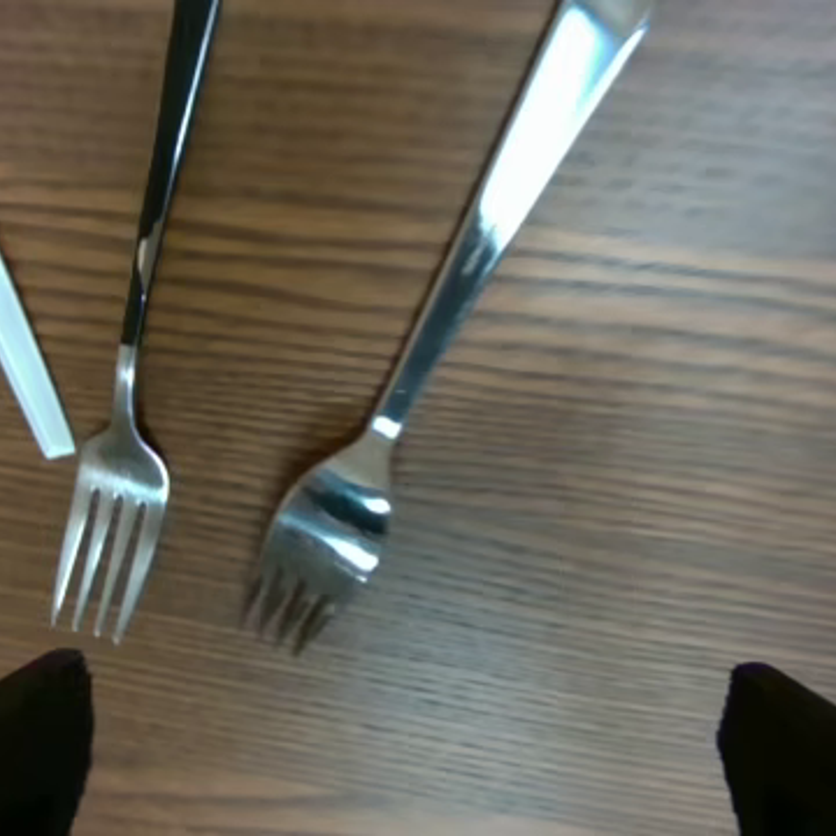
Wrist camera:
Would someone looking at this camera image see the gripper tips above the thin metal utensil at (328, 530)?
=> no
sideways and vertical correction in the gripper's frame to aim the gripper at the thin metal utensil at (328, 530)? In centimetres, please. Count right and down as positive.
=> [-2.0, 3.5]
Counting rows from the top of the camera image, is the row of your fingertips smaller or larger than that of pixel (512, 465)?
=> larger
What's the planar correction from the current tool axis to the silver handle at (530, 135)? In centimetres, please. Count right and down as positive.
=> [2.7, -5.6]
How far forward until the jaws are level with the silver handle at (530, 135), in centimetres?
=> 10.5
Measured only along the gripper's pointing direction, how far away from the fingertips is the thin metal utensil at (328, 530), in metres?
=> 0.086
